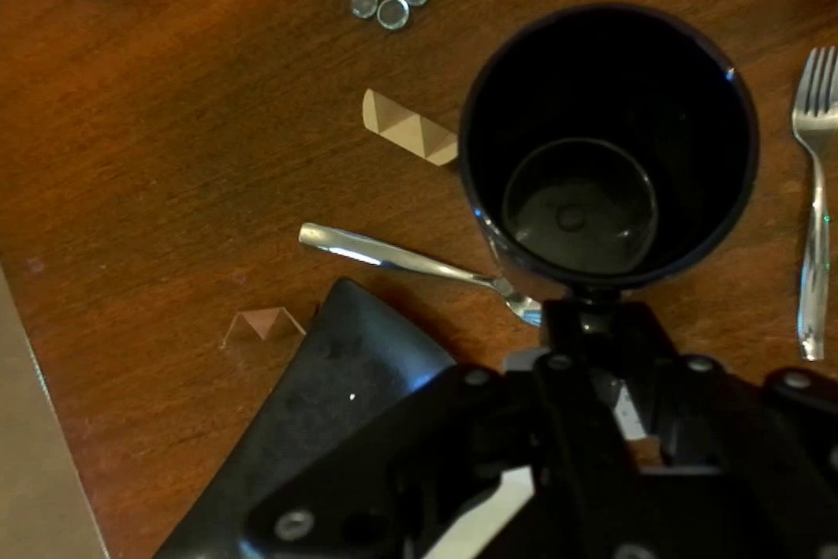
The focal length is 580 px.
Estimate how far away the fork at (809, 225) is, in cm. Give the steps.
True span: about 17.7 cm
Opposite edges: (801, 355), (820, 48)
Apparent span = sqrt((820 - 801)^2 + (355 - 48)^2) = 308 px
Depth = focal length * true span / apparent span = 580 * 17.7 / 308 = 33.3 cm
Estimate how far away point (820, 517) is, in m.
0.075
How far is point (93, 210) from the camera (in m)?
0.428
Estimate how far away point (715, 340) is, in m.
0.357
